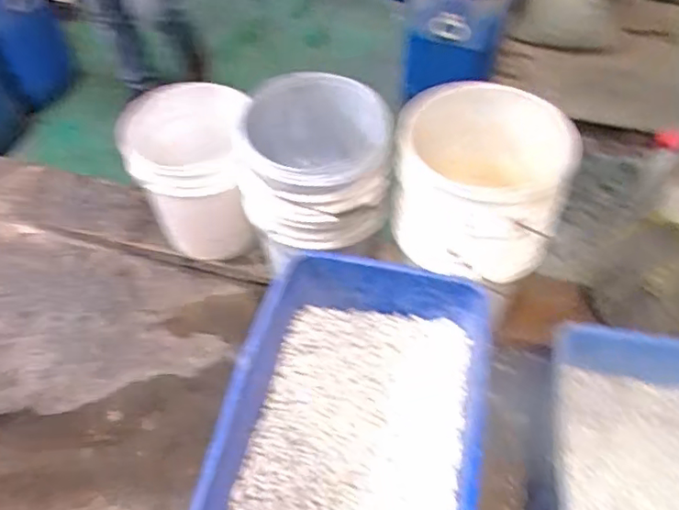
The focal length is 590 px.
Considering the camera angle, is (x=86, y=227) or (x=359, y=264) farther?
(x=86, y=227)

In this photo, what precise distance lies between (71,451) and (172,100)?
90.4 centimetres

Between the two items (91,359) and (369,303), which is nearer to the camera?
(369,303)

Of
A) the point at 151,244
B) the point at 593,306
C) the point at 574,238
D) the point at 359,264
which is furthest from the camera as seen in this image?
the point at 574,238

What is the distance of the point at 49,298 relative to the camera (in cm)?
160.0

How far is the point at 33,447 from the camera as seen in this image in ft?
4.429

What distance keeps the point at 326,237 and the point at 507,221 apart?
384 mm

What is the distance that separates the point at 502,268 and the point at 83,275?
114.7 centimetres

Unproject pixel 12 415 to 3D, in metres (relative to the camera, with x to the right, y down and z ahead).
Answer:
(-0.775, 0.381, 1.396)

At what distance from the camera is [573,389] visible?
4.265 feet

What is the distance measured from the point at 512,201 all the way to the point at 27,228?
1.400 meters

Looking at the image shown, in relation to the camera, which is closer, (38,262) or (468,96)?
(468,96)

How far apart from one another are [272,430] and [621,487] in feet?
2.255

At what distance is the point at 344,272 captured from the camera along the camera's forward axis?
1276 mm

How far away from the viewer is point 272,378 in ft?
4.108

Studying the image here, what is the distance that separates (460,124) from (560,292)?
55.7cm

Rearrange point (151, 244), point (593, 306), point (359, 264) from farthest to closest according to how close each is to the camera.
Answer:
point (151, 244) → point (593, 306) → point (359, 264)

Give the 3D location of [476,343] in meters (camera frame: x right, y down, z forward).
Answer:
(0.292, 0.188, 1.253)

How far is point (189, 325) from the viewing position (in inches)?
61.78

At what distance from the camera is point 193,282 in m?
1.639

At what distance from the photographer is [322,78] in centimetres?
133.9

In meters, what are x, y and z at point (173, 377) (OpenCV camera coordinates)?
(-0.406, 0.300, 1.446)

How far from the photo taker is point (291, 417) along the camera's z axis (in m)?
1.239
